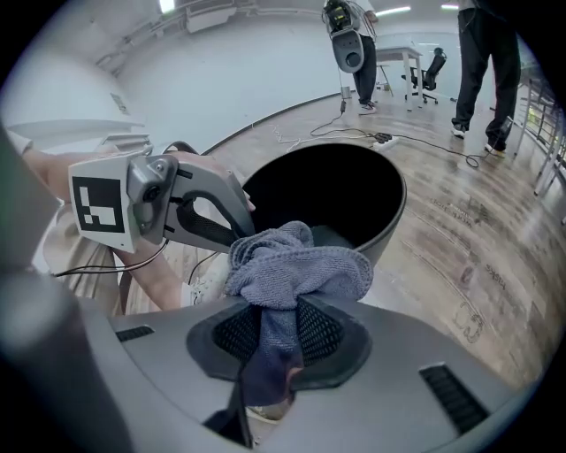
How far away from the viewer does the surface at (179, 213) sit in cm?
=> 12.8 centimetres
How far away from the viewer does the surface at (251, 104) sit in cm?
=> 217.5 centimetres
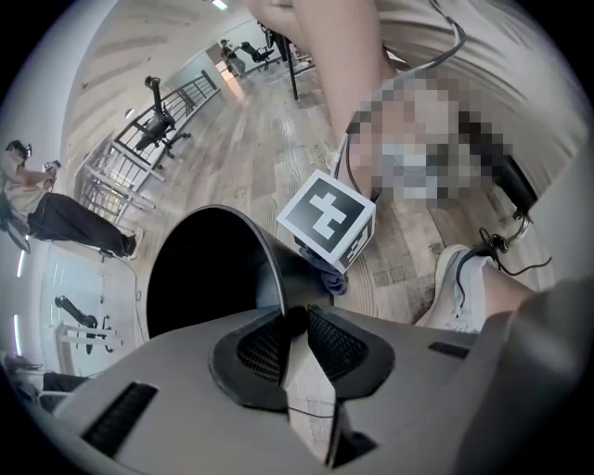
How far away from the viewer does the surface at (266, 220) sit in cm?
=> 42.3 centimetres
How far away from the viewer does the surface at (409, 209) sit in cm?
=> 29.3 centimetres
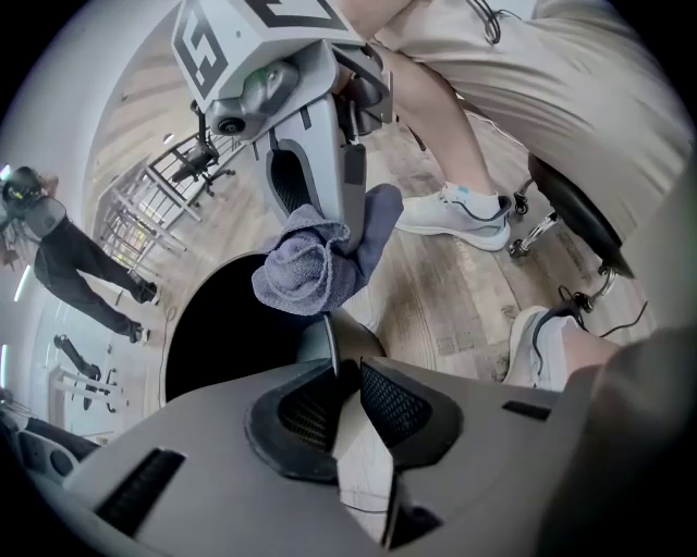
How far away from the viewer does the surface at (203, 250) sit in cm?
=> 80.2 centimetres
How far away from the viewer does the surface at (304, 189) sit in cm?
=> 12.5 centimetres
